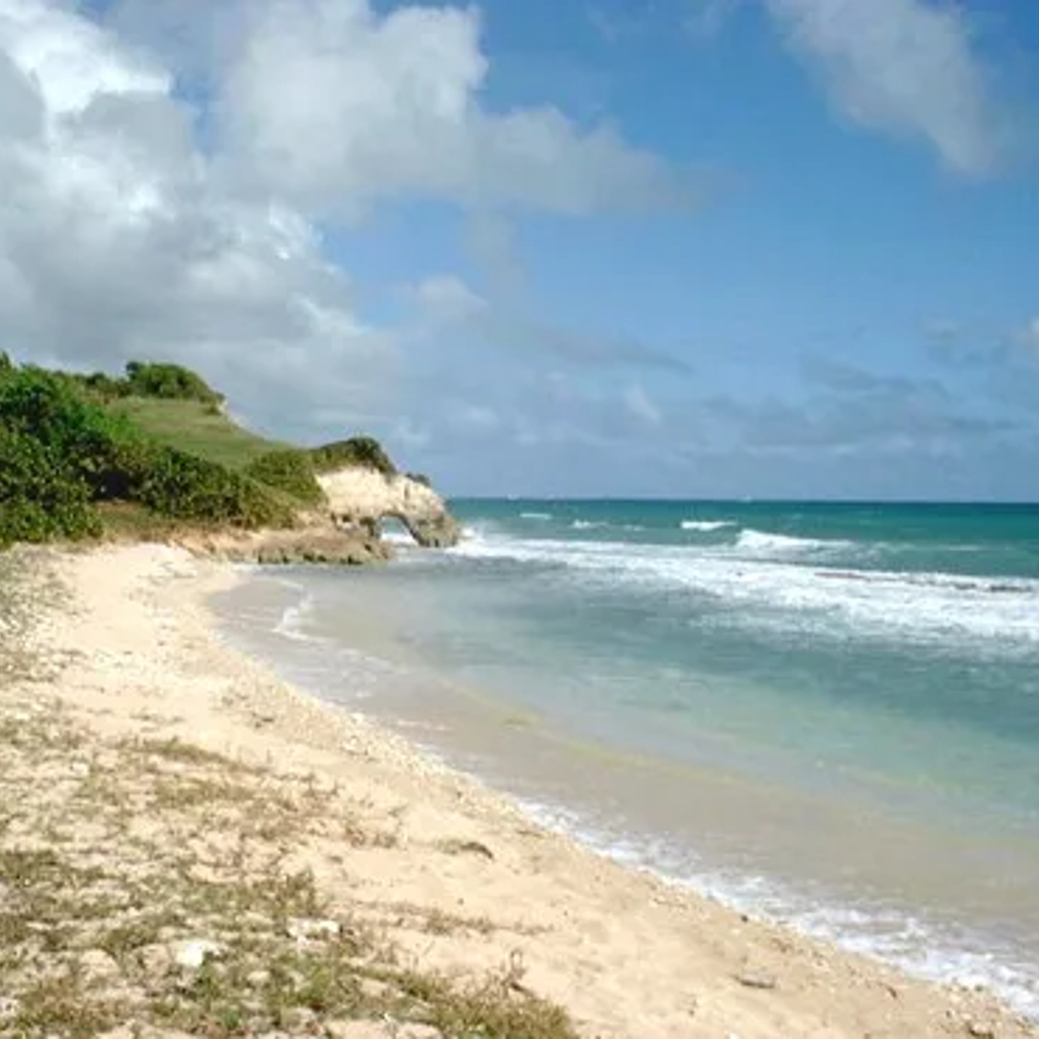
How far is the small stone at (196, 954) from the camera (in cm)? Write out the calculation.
Opposite edges: (171, 956), (222, 949)
Real size ≈ 27.3 cm
Size in the image = sqrt((222 - 171)^2 + (956 - 949)^2) = 51 px
Focal length ≈ 1180 px
Depth = focal length * real size / size in the image = 1180 * 27.3 / 51 = 631.6 cm
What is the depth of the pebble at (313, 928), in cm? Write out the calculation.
Opposite edges: (286, 930), (341, 928)
Real size ≈ 31.7 cm
Size in the image = sqrt((341 - 286)^2 + (930 - 928)^2) = 55 px
Depth = focal length * real size / size in the image = 1180 * 31.7 / 55 = 680.1 cm
